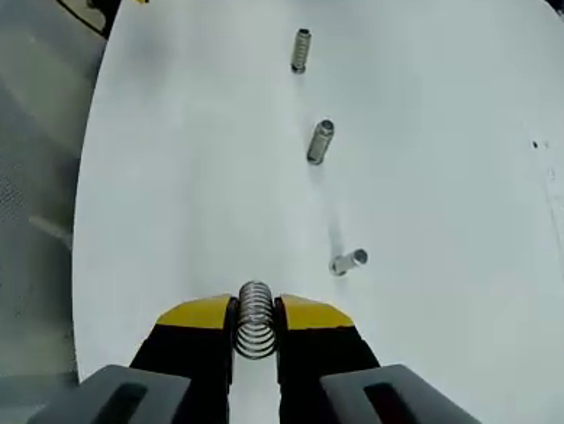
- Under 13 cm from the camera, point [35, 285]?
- no
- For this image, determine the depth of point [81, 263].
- 24.3 cm
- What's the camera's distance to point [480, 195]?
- 29.8 cm
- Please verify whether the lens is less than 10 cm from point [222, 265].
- no
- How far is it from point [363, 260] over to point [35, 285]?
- 31.6 cm
